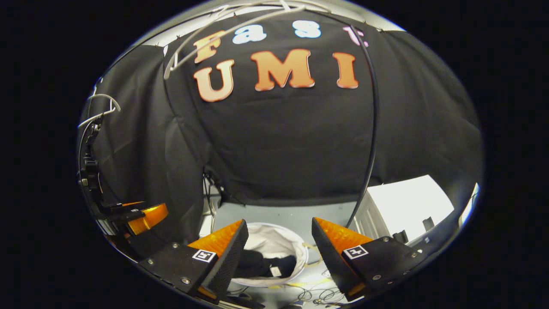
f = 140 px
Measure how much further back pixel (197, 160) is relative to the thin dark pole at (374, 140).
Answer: The depth offset of pixel (197, 160) relative to the thin dark pole at (374, 140) is 26.5 inches.
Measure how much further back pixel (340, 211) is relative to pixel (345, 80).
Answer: The depth offset of pixel (340, 211) relative to pixel (345, 80) is 9.8 inches.
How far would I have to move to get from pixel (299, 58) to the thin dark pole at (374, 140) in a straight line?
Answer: The Euclidean distance from pixel (299, 58) to the thin dark pole at (374, 140) measures 30.7 inches.
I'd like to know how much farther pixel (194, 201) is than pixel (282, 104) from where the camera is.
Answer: Compared with pixel (282, 104), pixel (194, 201) is farther from the lens by 6.5 inches.
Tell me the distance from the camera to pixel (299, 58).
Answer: The distance between the lens and pixel (299, 58) is 26.9 inches.
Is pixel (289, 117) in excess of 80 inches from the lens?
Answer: No.
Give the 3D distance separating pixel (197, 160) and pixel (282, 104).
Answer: The real-world distance between pixel (197, 160) and pixel (282, 104) is approximately 33.4 inches.
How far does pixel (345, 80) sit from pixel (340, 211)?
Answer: The 3D distance between pixel (340, 211) and pixel (345, 80) comes to 44.9 inches.
